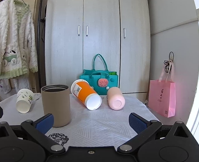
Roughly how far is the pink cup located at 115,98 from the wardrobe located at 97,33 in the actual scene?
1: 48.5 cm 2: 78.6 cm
2
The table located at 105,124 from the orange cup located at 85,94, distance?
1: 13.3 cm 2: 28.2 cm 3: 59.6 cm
1
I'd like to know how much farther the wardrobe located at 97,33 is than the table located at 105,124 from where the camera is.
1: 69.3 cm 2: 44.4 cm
1
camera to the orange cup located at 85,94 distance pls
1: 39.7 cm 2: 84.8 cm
1
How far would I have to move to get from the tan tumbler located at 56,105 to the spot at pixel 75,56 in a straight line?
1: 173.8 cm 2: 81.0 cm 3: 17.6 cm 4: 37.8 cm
2
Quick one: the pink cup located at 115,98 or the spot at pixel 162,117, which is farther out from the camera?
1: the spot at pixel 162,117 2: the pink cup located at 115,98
1
